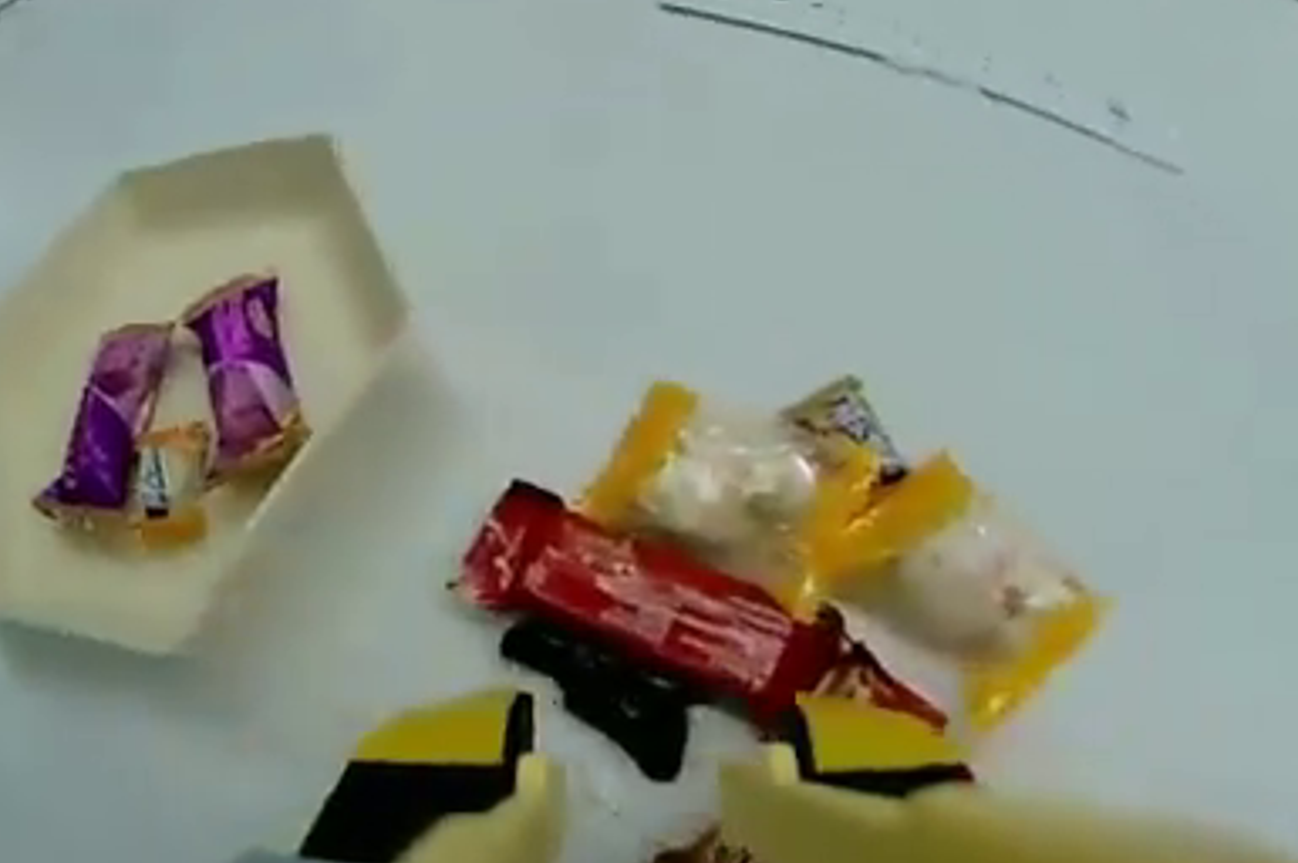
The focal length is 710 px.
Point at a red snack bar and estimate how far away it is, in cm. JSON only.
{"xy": [686, 618], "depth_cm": 16.3}
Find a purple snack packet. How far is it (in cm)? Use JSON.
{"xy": [261, 429], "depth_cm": 18.7}
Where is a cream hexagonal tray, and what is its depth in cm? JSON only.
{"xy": [183, 227], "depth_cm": 25.1}
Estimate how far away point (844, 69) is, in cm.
31.3
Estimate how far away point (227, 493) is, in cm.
18.8
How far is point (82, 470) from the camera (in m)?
0.173
